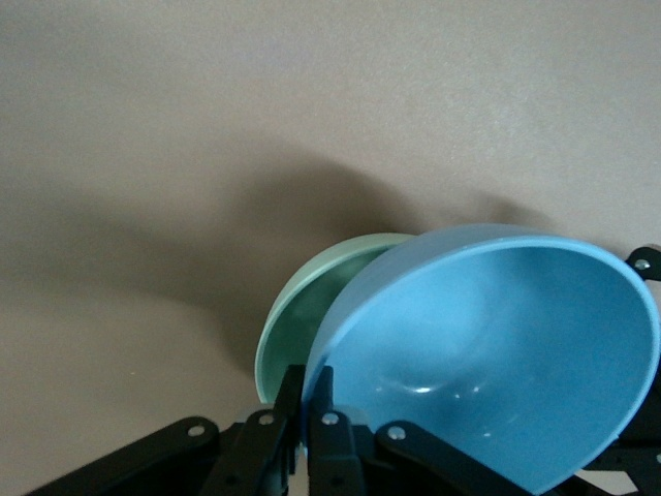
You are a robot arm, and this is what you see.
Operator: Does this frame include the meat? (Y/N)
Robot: N
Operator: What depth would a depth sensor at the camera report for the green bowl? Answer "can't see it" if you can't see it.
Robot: It's roughly 22 centimetres from the lens.
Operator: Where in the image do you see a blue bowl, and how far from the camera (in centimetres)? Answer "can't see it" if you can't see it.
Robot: [496, 352], 19 centimetres
